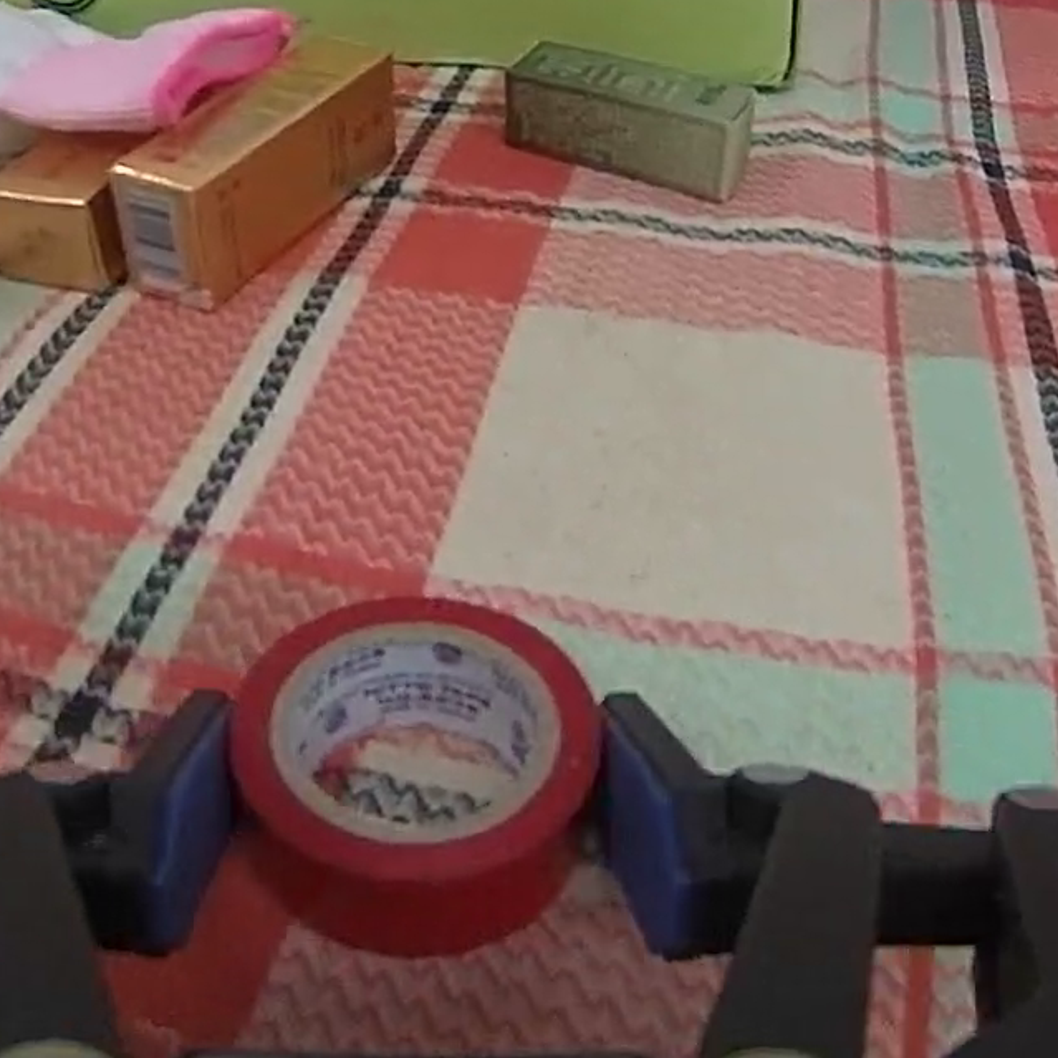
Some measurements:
Down or up: in the picture, where is the small olive box at pixel column 585, row 108 compared with the red tape roll?
1) down
2) up
2) up
If someone dragged the red tape roll to the small olive box at pixel column 585, row 108, would that drag bring the object closer to the camera or farther from it?
1) farther
2) closer
1) farther
Hey, can you tell me if the small olive box at pixel column 585, row 108 is wider than 5 cm?
1) Yes
2) No
2) No
Does the red tape roll exceed the width that fits between gripper fingers opened to 7.2 cm?
1) Yes
2) No
2) No
